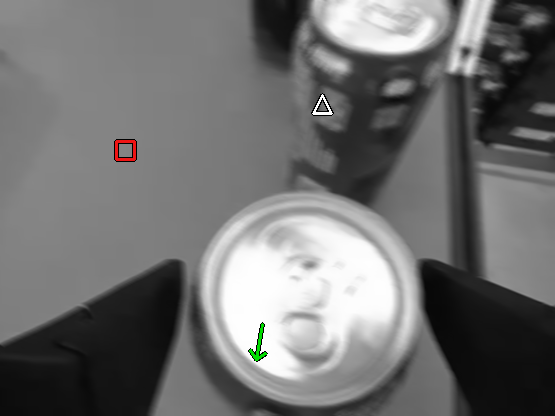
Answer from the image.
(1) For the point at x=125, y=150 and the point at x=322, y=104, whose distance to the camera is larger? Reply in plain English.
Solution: The farther one is the point at x=125, y=150.
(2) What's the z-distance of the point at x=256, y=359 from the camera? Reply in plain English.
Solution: The point at x=256, y=359 sits about 8.5cm away.
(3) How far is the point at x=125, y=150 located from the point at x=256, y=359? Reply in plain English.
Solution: approx 21.9cm
